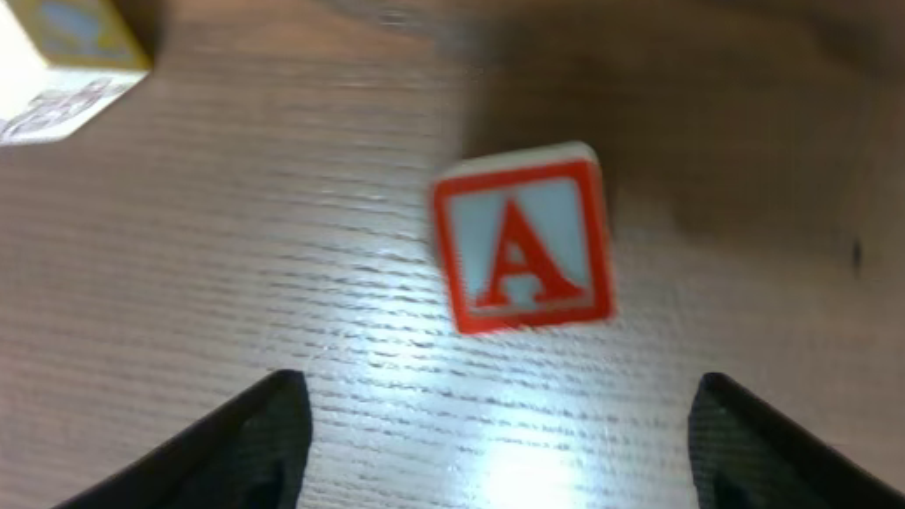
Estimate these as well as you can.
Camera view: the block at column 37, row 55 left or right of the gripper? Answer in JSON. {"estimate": "left"}
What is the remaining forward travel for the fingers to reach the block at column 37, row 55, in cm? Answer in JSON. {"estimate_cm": 3.7}
